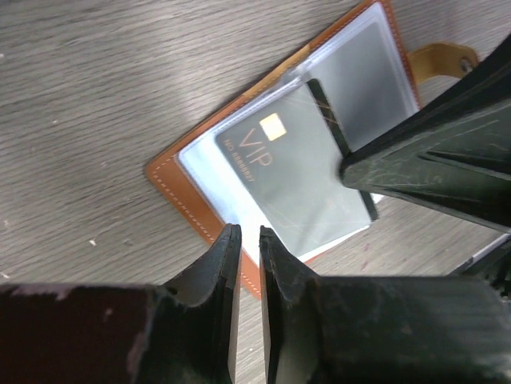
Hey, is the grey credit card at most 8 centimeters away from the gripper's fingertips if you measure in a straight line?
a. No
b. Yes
b.
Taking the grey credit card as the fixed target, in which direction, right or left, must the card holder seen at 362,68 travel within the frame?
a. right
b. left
b.
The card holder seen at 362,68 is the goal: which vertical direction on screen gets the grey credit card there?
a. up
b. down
a.
